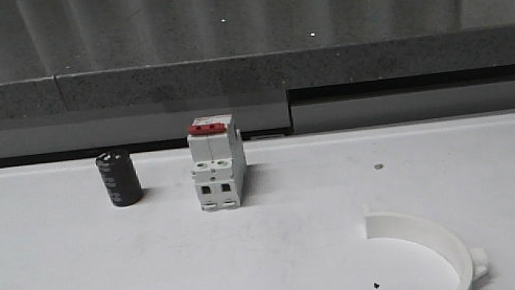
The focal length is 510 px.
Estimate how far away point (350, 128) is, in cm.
58.0
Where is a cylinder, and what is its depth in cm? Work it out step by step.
Position in the image: (116, 166)
Opposite edges: (109, 150), (130, 204)
Size in the image = √((130 - 109)² + (204 - 150)²) = 58 px
True size ≈ 5.3 cm
Distance = focal length × true size / size in the image = 510 × 5.3 / 58 = 46.6 cm
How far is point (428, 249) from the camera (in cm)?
38.7
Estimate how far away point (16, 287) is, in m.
0.405
